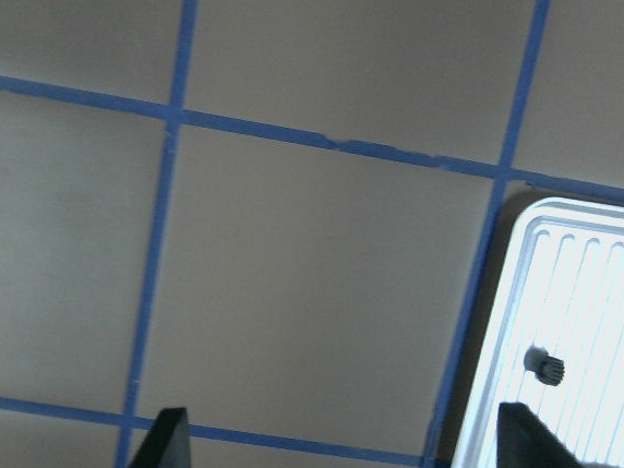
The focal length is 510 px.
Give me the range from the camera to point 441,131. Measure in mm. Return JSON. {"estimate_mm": 366}
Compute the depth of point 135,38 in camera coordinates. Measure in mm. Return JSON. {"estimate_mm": 344}
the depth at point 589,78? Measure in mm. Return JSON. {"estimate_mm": 364}
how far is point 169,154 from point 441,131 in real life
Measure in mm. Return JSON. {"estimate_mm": 195}
